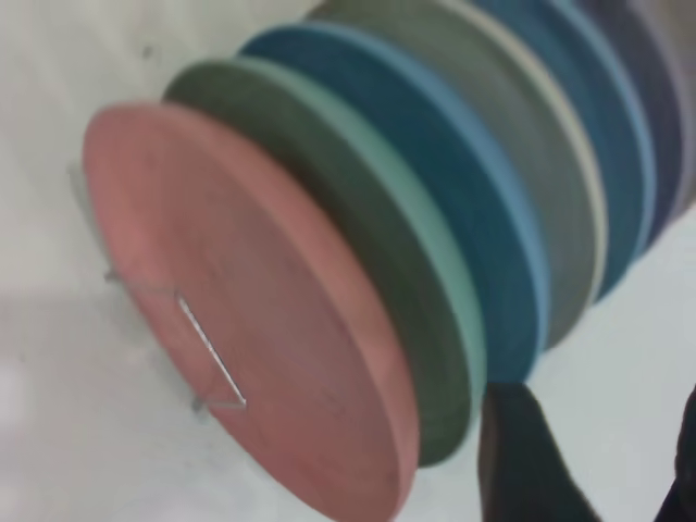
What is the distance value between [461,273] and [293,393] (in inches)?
3.79

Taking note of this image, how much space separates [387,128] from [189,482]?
240 mm

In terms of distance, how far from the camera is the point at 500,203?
0.222 m

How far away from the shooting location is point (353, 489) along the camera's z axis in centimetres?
26.9

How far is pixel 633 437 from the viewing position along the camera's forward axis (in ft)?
1.759

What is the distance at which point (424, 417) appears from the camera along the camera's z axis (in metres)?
0.240

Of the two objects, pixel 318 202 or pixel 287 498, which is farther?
pixel 287 498

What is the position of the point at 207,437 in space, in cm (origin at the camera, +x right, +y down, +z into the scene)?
(-7.7, 9.8, 37.8)

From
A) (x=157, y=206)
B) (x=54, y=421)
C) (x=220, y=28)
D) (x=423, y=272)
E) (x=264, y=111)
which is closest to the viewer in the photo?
(x=423, y=272)

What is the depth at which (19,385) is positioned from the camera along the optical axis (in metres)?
0.336

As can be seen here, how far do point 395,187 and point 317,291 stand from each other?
42mm

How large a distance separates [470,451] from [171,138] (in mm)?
323

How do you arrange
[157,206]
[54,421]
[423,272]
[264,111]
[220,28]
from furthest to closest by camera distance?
1. [220,28]
2. [54,421]
3. [157,206]
4. [264,111]
5. [423,272]

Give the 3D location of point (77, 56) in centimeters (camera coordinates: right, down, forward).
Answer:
(-14.1, -11.2, 35.5)

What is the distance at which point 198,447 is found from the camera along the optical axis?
375 mm

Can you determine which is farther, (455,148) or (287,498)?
(287,498)

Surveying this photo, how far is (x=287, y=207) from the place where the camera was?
21.2cm

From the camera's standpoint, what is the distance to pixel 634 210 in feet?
0.924

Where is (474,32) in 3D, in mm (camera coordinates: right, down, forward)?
(50, -88, 250)

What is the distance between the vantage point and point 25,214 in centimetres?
34.1

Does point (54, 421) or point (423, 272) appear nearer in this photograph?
point (423, 272)

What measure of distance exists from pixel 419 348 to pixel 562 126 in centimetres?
10.1

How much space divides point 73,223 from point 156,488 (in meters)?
0.150
